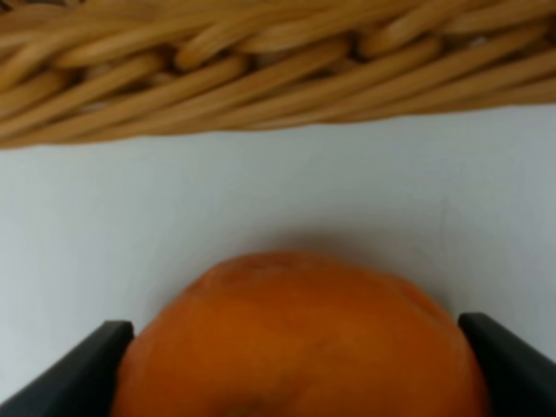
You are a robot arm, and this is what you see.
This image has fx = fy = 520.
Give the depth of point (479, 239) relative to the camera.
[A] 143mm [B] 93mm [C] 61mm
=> A
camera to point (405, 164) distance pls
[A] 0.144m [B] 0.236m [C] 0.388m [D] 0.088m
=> A
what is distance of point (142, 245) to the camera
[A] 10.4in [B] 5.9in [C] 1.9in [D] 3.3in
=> B
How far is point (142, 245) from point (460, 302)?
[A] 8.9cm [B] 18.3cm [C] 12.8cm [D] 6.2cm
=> A
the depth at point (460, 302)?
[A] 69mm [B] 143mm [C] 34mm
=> B
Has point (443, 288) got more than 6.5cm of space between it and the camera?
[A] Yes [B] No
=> A
